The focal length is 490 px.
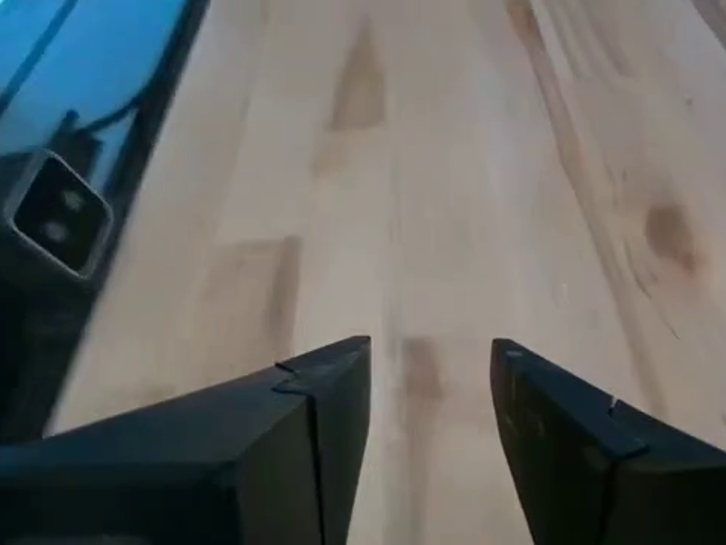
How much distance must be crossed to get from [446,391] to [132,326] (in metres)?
0.139

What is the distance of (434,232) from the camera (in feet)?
0.714

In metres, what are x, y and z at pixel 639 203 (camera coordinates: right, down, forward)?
(0.119, -0.030, 0.205)

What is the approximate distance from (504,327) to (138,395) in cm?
14.6

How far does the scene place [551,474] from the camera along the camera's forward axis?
0.074 m

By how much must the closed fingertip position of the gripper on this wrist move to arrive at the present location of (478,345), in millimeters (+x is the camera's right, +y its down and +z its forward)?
(27, 9, 75)

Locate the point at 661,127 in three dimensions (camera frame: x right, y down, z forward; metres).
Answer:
(0.144, -0.069, 0.227)

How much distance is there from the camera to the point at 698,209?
19.8cm

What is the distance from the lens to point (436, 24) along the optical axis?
313 mm

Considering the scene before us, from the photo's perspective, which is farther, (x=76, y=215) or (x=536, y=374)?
(x=76, y=215)

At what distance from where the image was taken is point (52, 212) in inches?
8.42

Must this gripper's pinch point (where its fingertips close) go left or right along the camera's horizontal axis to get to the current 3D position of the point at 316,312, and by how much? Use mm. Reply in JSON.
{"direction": "left", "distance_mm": 36}

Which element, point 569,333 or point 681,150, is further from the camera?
point 681,150

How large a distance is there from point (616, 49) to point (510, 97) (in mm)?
70

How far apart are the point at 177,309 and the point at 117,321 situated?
0.092 ft

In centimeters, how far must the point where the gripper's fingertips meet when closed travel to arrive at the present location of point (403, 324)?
8.6

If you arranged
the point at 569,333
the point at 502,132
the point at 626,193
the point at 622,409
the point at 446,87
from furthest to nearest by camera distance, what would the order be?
1. the point at 446,87
2. the point at 502,132
3. the point at 626,193
4. the point at 569,333
5. the point at 622,409

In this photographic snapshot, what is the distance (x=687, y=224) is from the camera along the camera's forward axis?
194 mm

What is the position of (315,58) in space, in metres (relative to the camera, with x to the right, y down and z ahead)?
(-0.030, -0.136, 0.316)

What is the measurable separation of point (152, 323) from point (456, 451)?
140 mm

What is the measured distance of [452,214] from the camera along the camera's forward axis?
0.726 feet

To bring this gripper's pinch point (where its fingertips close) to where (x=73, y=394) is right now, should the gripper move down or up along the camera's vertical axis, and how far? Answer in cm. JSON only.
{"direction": "down", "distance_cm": 3.1}

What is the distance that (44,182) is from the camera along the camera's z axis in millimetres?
213

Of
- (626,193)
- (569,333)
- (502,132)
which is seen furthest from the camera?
(502,132)

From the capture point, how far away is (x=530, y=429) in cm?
8.1

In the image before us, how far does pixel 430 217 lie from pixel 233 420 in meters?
0.178

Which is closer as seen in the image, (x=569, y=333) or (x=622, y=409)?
(x=622, y=409)
